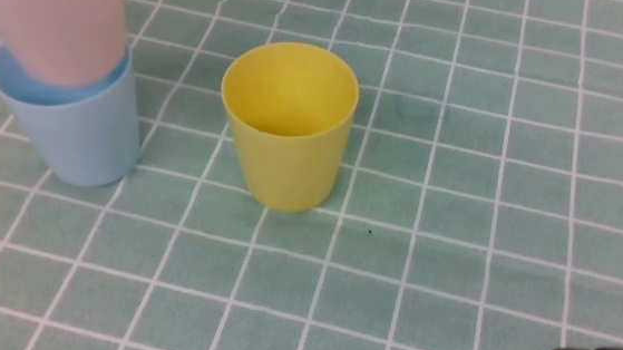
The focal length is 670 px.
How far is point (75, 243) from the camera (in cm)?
41.4
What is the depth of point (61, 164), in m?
0.42
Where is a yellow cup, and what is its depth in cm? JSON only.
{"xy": [291, 124], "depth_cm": 44.8}
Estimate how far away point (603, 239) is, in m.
0.44
